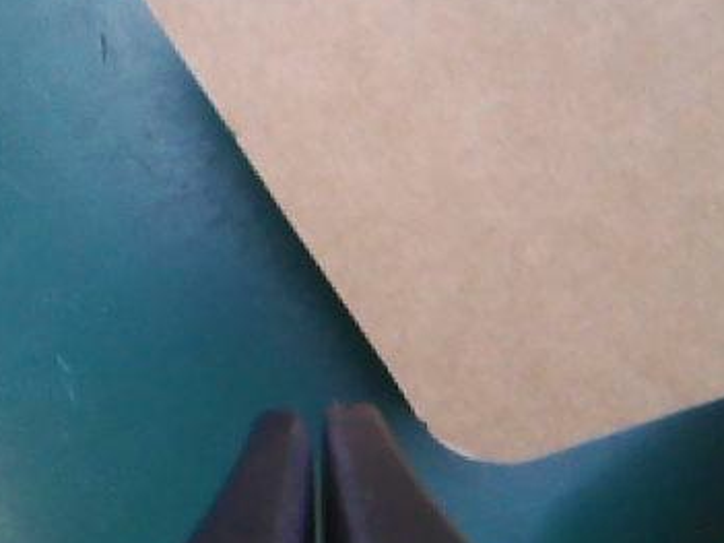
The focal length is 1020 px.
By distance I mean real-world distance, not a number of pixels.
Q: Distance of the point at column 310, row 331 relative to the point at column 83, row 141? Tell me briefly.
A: roughly 6.3 cm
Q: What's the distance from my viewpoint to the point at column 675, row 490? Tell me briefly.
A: Maybe 22.6 cm.
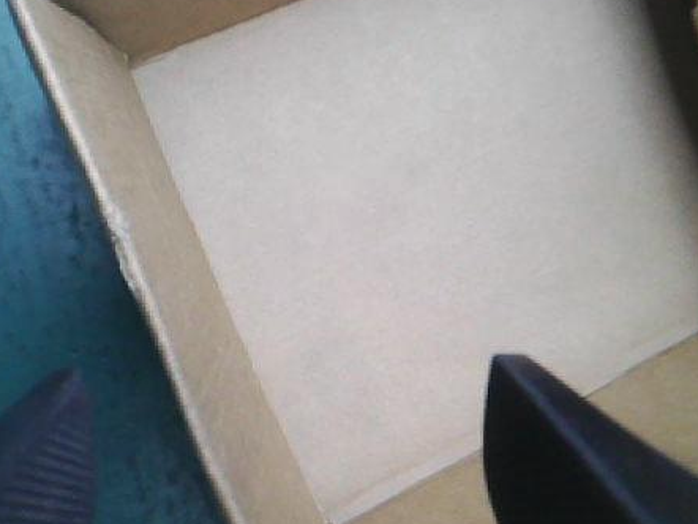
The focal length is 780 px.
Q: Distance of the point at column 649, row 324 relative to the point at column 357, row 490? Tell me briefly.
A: roughly 13.5 cm
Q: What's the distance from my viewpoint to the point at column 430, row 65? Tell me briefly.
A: Maybe 30.2 cm.
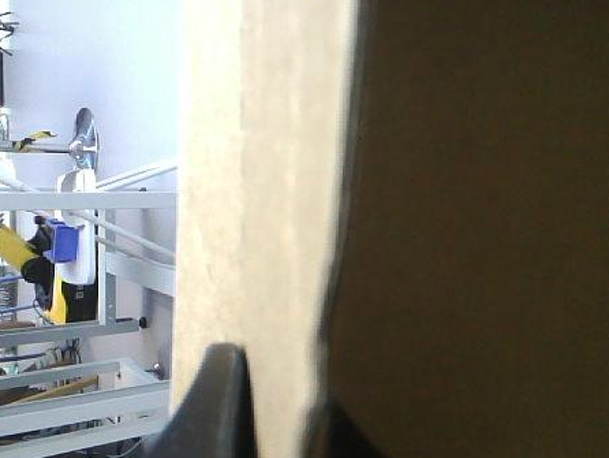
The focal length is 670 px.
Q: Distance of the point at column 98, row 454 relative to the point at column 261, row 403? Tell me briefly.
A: roughly 246.2 cm
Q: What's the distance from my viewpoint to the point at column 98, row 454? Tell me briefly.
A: Maybe 233.0 cm.
